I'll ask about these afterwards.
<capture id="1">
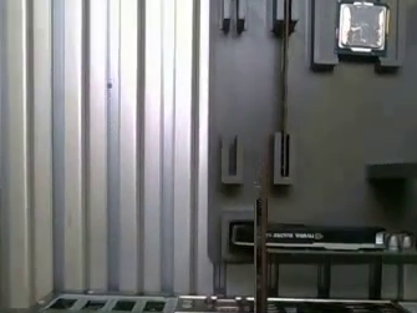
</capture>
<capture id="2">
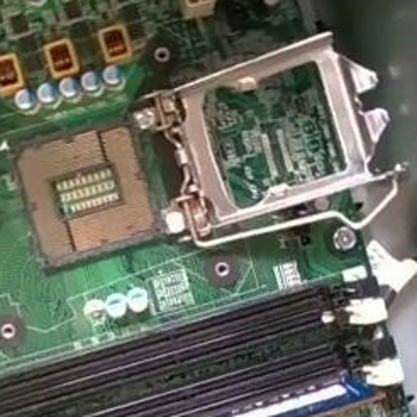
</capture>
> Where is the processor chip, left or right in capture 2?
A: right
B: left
B
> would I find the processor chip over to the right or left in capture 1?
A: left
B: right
B
